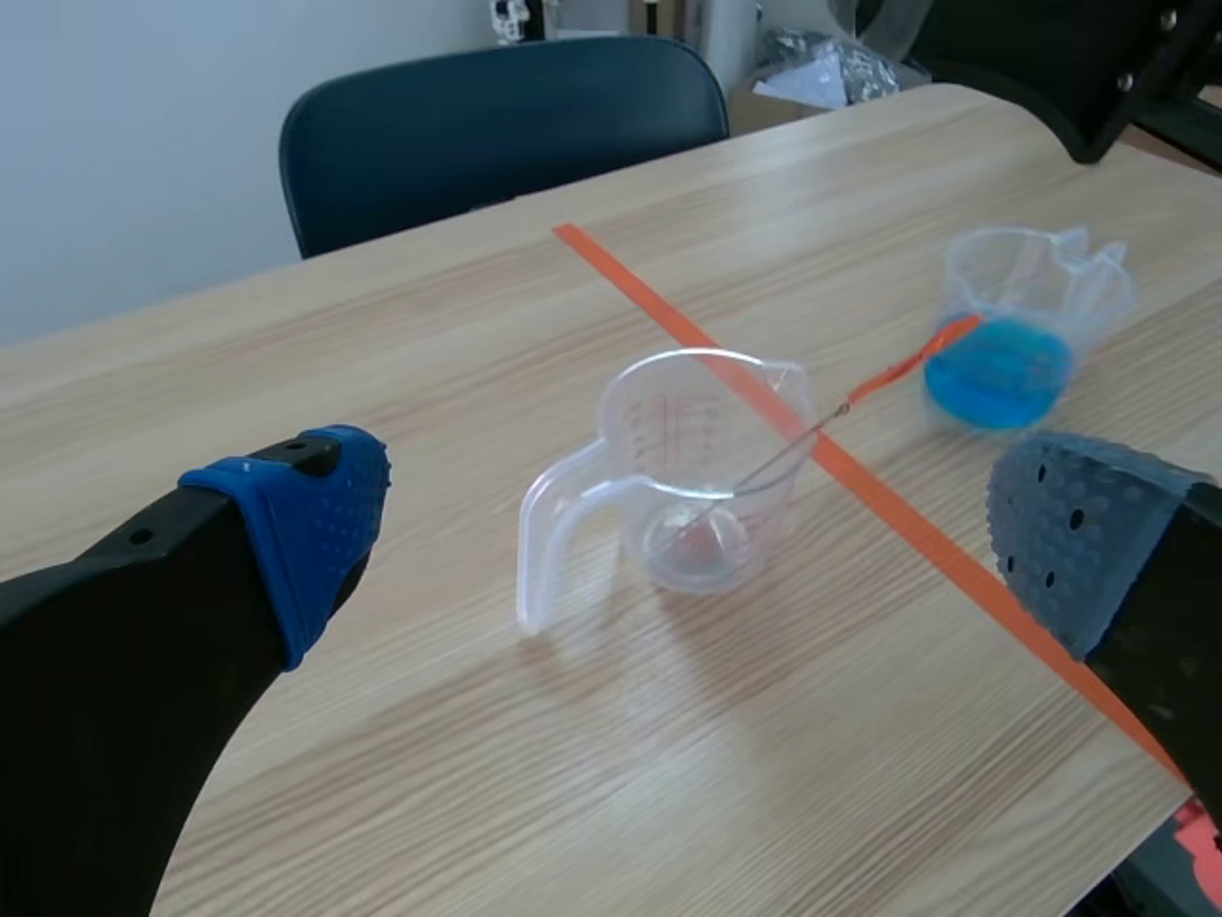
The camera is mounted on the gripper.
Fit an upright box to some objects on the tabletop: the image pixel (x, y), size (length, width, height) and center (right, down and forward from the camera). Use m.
clear plastic measuring cup: [673, 449]; [0.133, 0.093, 0.087]; [0.030, 0.025, 0.336] m

